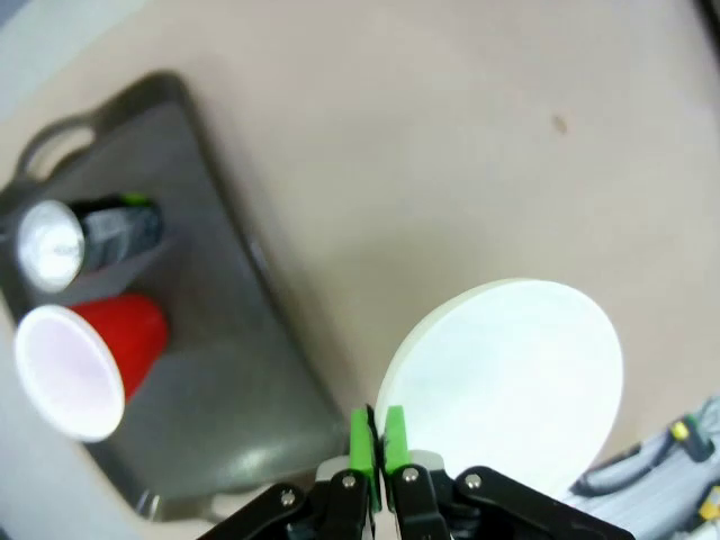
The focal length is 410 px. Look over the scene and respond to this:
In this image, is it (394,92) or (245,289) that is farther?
(245,289)

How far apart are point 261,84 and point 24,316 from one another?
32.8 centimetres

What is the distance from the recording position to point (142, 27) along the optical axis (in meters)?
0.263

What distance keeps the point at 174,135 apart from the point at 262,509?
0.285 meters

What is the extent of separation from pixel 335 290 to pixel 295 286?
3.2 cm

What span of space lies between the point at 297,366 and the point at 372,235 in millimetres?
124

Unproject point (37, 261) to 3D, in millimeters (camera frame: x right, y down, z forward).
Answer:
(-189, -9, 187)

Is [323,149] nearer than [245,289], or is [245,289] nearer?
[323,149]

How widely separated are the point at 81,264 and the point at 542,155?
0.328m

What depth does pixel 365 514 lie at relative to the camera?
0.274ft

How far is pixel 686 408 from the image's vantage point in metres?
0.349

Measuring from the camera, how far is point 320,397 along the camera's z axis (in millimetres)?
338

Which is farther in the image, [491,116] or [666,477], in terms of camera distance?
[666,477]

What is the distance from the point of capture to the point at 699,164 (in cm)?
28.4

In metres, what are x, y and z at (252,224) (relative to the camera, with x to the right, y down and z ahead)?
(-0.082, -0.040, 0.305)

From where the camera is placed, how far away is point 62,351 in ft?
0.846

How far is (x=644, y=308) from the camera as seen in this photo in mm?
319

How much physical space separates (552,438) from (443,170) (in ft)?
0.667

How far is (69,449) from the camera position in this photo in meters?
0.369

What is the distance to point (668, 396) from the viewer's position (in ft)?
1.128

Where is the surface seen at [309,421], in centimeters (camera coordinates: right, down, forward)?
(-4.4, 12.8, 34.4)
